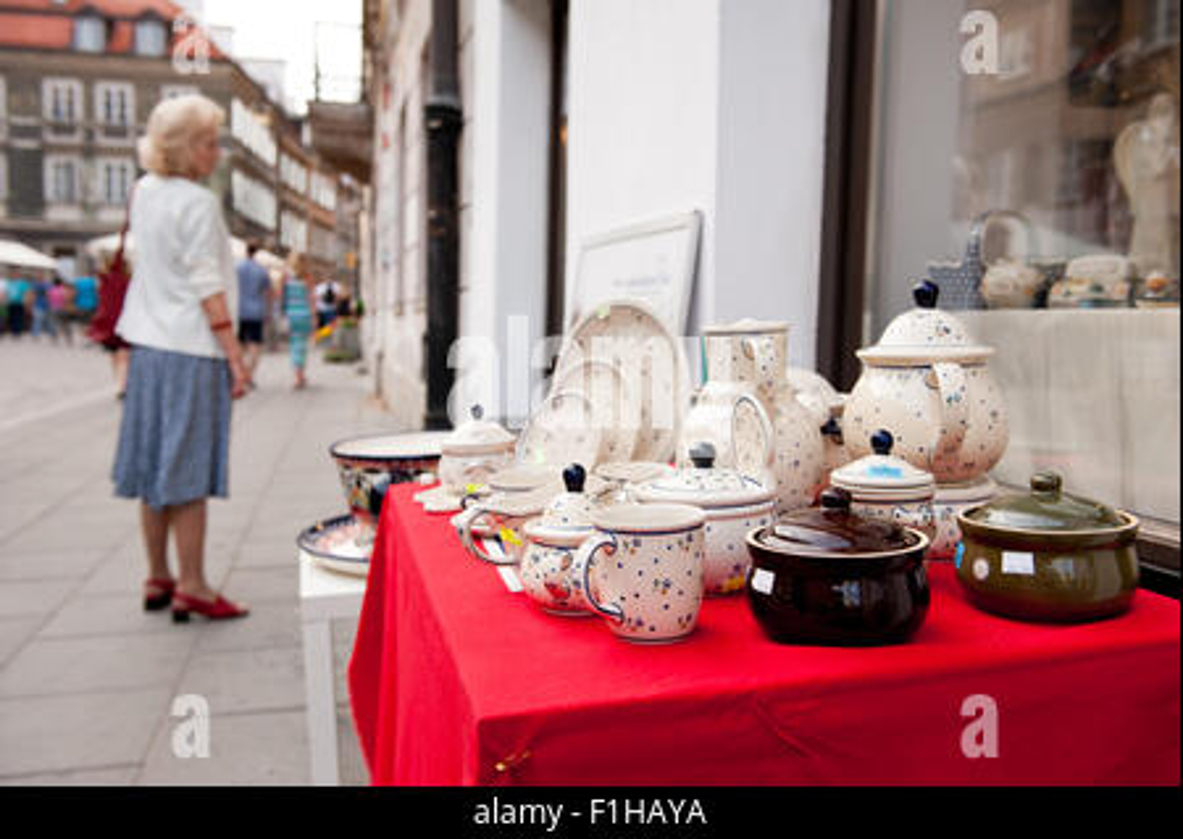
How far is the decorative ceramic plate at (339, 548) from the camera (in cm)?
202.0
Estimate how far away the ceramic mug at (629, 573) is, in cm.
89.4
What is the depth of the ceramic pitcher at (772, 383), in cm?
119.7
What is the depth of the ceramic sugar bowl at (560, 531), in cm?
99.8
